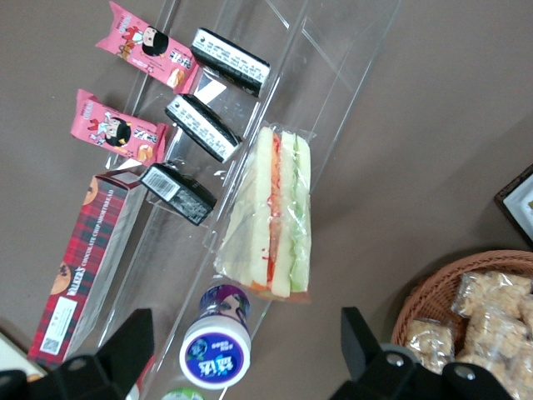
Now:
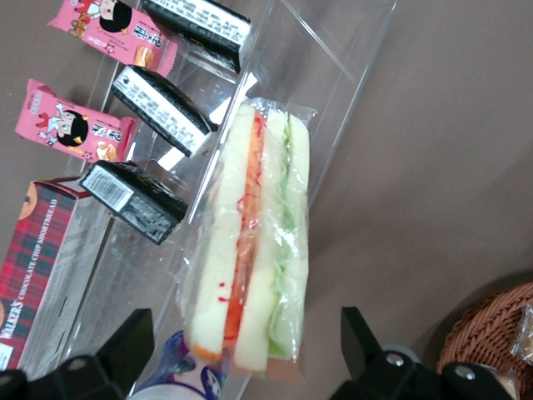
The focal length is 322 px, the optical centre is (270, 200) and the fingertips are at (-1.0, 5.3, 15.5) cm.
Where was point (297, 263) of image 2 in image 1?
[305, 238]
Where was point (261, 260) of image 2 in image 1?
[284, 236]
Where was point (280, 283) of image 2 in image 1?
[295, 249]
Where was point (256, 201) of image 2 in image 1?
[278, 199]
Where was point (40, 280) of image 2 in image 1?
[99, 251]
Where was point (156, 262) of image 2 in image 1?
[187, 238]
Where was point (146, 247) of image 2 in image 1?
[179, 227]
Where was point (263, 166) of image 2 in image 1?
[281, 174]
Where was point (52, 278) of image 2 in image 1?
[107, 250]
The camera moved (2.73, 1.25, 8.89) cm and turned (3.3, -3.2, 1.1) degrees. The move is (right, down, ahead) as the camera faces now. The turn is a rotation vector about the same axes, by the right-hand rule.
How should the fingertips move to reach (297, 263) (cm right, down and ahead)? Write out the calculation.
Same point in image 1: (305, 238)
Lens distortion: small
Without the rotation = (305, 238) rotated by (-3.3, 3.2, -1.1) degrees = (325, 256)
Parallax in x = 325 - 297 = 28 px
Pixels from centre = 325 - 270 = 55 px
Depth = (focal length × move right - pixels from centre × move ahead) / parallax = (322 × 2.73 - 55 × 8.89) / 28 = (879.06 - 488.95) / 28 = 390.11 / 28 = 13.9 cm
Right of the camera = (x - centre x) × depth / focal length = (297 - 270) × 13.9 / 322 = 1.2 cm
Down from the camera = (y - centre y) × depth / focal length = (263 - 200) × 13.9 / 322 = 2.7 cm
Offset = (right, down, depth) - fingertips = (1.2, 2.7, 13.9) - (-1.0, 5.3, 15.5) = (2.2, -2.6, -1.6) cm
Would the fingertips close on that exact spot? no
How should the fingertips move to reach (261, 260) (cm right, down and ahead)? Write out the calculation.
Same point in image 1: (284, 236)
Lens distortion: small
Without the rotation = (284, 236) rotated by (-3.3, 3.2, -1.1) degrees = (303, 255)
Parallax in x = 303 - 261 = 42 px
Pixels from centre = 303 - 270 = 33 px
Depth = (focal length × move right - pixels from centre × move ahead) / parallax = (322 × 2.73 - 33 × 8.89) / 42 = (879.06 - 293.37) / 42 = 585.69 / 42 = 13.9 cm
Right of the camera = (x - centre x) × depth / focal length = (261 - 270) × 13.9 / 322 = -0.4 cm
Down from the camera = (y - centre y) × depth / focal length = (260 - 200) × 13.9 / 322 = 2.6 cm
Offset = (right, down, depth) - fingertips = (-0.4, 2.6, 13.9) - (-1.0, 5.3, 15.5) = (0.6, -2.7, -1.6) cm
Would the fingertips close on that exact spot? no
